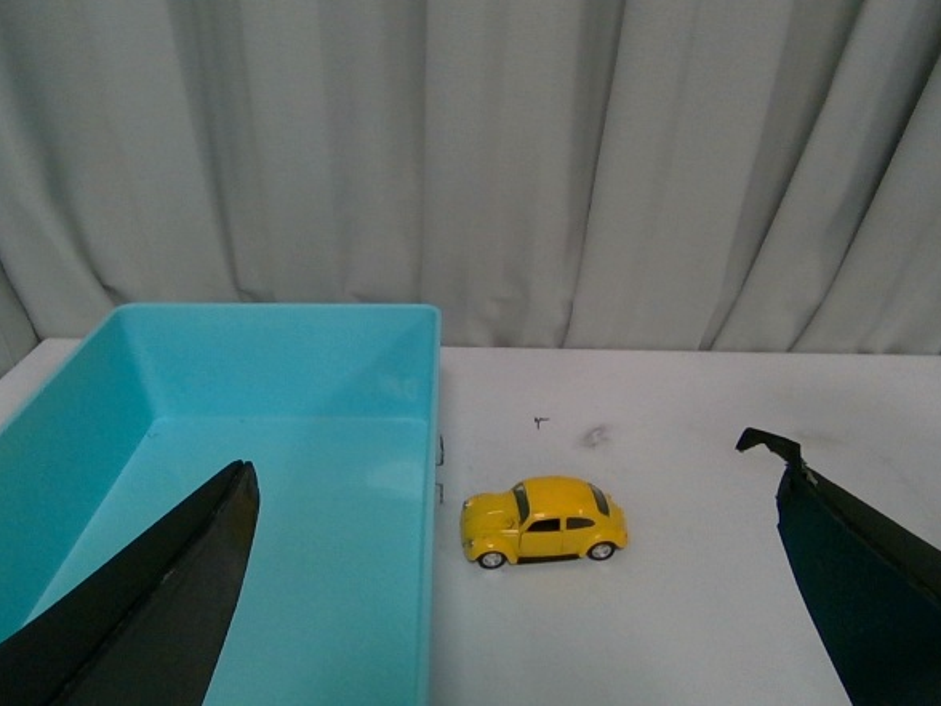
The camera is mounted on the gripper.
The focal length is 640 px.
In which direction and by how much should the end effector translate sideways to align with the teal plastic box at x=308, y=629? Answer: Around 3.4 in to the left.
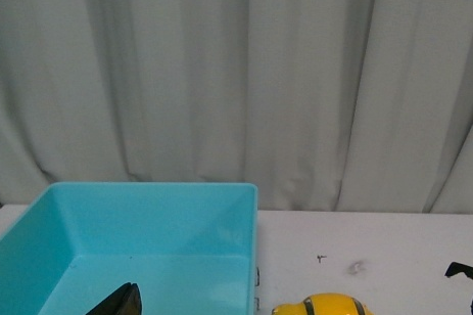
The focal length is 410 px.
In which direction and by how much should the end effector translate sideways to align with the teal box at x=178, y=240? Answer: Around 4.3 in to the left.
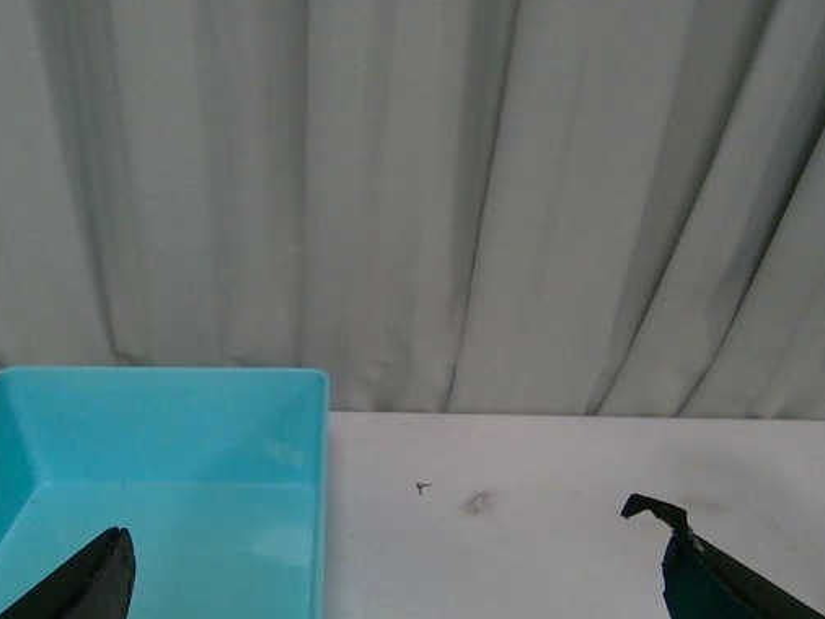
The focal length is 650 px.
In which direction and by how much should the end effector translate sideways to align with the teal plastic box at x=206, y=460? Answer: Around 4.0 in to the left.
